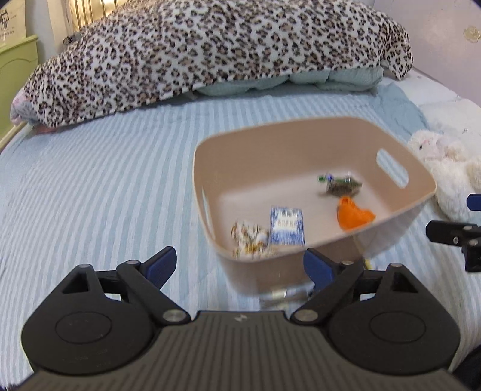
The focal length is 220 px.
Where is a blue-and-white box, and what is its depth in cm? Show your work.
Pixel: (286, 227)
Edge pixels: (270, 226), (303, 226)
Span in pixels = 303 - 270 = 33 px
Real span ≈ 4.5 cm
Depth = focal length × real span / span in pixels = 220 × 4.5 / 33 = 30.0 cm
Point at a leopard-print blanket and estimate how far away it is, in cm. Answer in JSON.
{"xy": [210, 51], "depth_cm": 50.1}
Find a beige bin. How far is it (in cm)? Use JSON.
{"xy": [286, 147], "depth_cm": 33.6}
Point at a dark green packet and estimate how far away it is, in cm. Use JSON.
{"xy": [340, 183], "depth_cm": 31.7}
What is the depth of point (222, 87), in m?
0.599
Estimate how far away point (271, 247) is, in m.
0.278
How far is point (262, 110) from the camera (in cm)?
56.1
